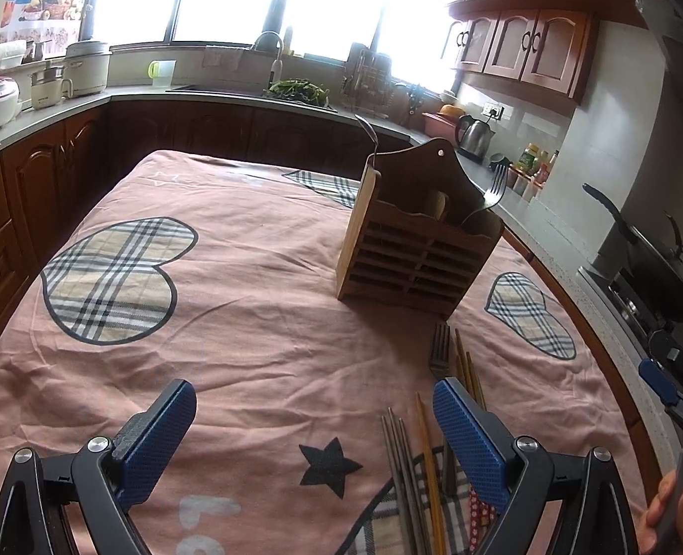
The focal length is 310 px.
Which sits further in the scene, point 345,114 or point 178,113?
point 345,114

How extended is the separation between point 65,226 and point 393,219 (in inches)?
51.07

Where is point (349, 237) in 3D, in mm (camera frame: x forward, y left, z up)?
(329, -9, 43)

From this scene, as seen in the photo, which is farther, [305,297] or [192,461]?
[305,297]

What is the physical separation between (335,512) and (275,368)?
0.12m

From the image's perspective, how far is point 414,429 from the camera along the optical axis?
0.738ft

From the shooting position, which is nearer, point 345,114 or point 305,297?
point 305,297

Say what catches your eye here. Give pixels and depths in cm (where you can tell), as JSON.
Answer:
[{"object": "thin handle", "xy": [370, 133]}, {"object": "pink cloth", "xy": [246, 316], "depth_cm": 26.5}, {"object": "fork", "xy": [493, 191], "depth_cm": 31.5}, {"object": "wooden holder", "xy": [419, 245], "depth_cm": 29.6}]

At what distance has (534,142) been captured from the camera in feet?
3.89

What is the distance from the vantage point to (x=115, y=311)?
0.21m

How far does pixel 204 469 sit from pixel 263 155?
1350 millimetres

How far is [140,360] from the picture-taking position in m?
0.19

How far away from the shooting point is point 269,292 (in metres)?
0.30

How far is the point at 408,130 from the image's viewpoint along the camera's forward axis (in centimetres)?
151.8

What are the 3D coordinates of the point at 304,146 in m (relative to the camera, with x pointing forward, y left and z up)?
(1.294, 0.158, 0.591)

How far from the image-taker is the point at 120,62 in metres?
1.19

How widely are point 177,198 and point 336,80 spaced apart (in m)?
1.57

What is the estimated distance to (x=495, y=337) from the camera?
0.36 meters
